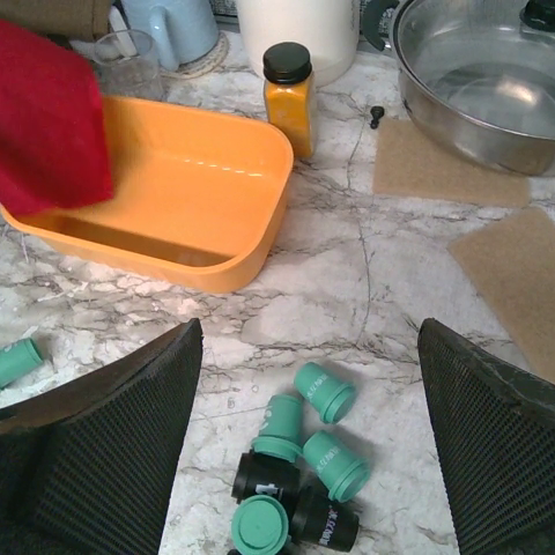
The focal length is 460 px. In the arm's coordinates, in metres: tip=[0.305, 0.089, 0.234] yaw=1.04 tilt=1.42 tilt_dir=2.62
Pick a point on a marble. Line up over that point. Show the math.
Marble: at (359, 268)
Where the gripper would land: (324, 449)
Offset right in the picture: about 0.031 m
Offset up in the picture: about 0.160 m
Picture right, in the arm's axes = (cos(yaw), sin(yaw)) = (cos(1.04), sin(1.04)) = (0.506, 0.862)
Picture up, in the arm's axes = (-sin(yaw), cos(yaw)) = (-0.862, 0.506)
Move = offset right * picture right + offset up * picture up = 0.031 * (0.506, 0.862) + 0.160 * (-0.862, 0.506) = (-0.122, 0.108) m
New position = tip + move = (0.305, 0.089) + (-0.122, 0.108) = (0.183, 0.197) m
Length of the move = sqrt((-0.122)^2 + 0.108^2) = 0.163 m
Lined up before moving (within 0.02 m)? 0.163 >= 0.02, so no
